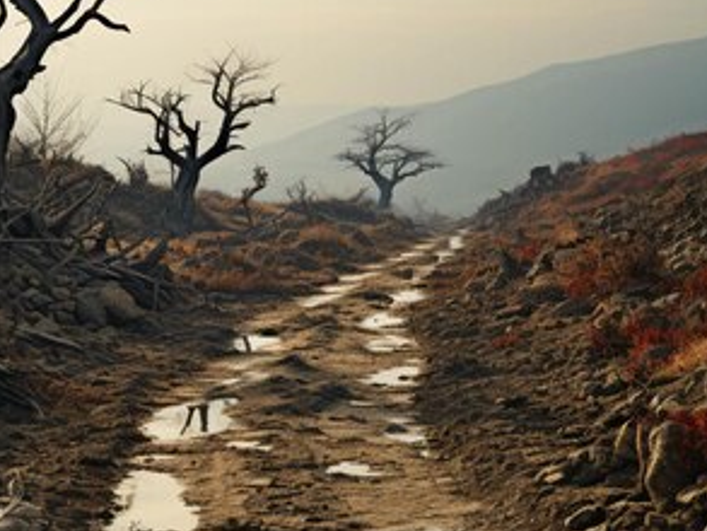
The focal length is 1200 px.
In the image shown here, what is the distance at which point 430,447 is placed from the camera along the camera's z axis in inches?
490

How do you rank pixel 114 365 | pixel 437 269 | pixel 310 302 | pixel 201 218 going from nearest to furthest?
pixel 114 365
pixel 310 302
pixel 437 269
pixel 201 218

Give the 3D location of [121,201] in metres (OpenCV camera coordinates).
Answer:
(-9.44, -2.61, 48.54)

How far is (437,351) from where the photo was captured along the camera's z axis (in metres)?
18.8

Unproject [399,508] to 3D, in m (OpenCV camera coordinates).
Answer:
(0.38, 2.03, 10.16)

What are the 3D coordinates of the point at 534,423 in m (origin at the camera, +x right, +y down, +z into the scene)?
(1.87, 1.64, 12.73)

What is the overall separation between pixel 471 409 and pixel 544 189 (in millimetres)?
55719

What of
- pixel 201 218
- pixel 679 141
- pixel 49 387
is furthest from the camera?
pixel 679 141

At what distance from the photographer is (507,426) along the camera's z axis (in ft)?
41.9

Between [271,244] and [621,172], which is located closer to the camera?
[271,244]

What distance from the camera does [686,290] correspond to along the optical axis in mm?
15335

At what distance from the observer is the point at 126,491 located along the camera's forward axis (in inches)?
416

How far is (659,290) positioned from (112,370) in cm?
785

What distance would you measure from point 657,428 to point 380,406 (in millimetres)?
5587

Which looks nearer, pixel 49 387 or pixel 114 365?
pixel 49 387

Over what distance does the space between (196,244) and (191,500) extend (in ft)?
95.7

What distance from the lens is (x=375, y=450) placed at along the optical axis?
12315 millimetres

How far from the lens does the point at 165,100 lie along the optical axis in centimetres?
4364

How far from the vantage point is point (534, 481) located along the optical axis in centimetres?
1048

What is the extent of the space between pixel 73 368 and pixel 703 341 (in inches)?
338

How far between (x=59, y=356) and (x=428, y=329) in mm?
6965

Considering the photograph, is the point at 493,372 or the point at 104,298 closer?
the point at 493,372

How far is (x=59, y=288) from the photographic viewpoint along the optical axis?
68.2 ft
